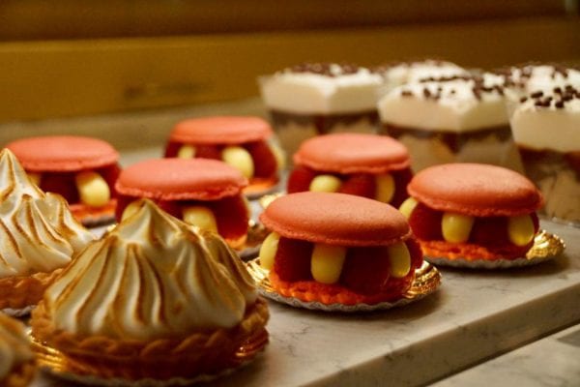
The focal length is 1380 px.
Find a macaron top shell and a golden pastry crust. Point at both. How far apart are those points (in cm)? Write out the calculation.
Macaron top shell: at (335, 219), depth: about 61.0 cm
Golden pastry crust: at (157, 350), depth: about 52.3 cm
Offset across the image: about 8.5 cm
Depth offset = 61.0 - 52.3 = 8.7 cm
Straight-line distance = sqrt(offset across the image^2 + depth offset^2) = sqrt(8.5^2 + 8.7^2) = 12.2 cm
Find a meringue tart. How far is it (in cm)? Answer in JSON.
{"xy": [153, 303], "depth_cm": 53.4}
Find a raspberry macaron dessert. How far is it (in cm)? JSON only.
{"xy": [338, 250], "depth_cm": 61.2}
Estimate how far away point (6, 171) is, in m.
0.629
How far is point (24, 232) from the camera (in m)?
0.602
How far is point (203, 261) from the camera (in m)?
0.548
